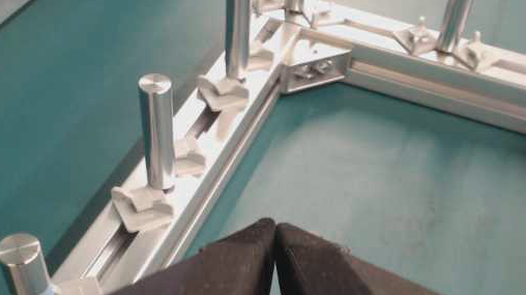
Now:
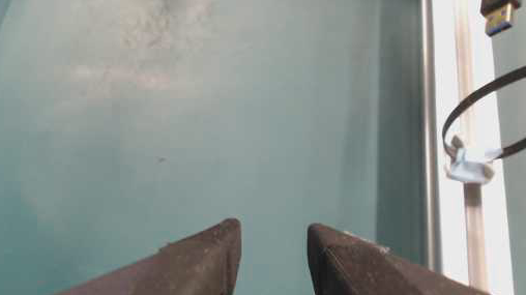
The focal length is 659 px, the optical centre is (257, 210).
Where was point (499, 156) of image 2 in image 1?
out of view
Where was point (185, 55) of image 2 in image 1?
[452, 269]
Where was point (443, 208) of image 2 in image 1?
out of view
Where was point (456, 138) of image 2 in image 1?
out of view
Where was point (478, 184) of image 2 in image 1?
out of view
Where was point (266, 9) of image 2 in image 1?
out of view
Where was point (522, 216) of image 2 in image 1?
out of view
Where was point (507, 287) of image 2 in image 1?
out of view
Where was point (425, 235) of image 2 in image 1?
out of view
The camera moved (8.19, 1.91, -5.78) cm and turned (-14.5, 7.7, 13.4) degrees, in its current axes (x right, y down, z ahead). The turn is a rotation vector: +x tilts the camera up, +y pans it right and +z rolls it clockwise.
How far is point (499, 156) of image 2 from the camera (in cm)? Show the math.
Same point in image 1: out of view, so can't triangulate
Depth ~ 29.3 cm
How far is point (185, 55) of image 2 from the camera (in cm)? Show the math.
Same point in image 1: (452, 269)
Lens distortion: small
Without the rotation = (452, 269) rotated by (14.5, -7.7, -13.4) degrees = (350, 67)
Disparity in x = 350 - 185 = 165 px
Pixels from centre = 350 - 257 = 93 px
Depth = (focal length * move right - pixels from centre * move ahead) / disparity = (659 * 8.19 - 93 * (-5.78)) / 165 = (5397.21 - (-537.54)) / 165 = 5934.75 / 165 = 36.0 cm
